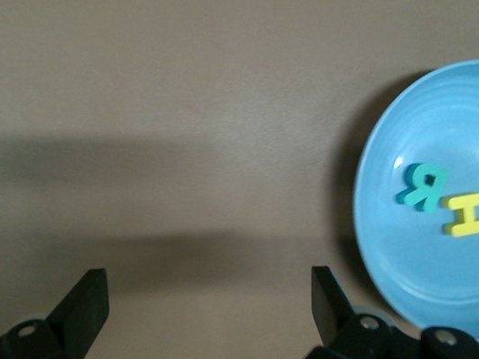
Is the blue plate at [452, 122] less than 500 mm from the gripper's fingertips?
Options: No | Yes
Yes
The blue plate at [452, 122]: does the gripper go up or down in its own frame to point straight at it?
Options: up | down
up
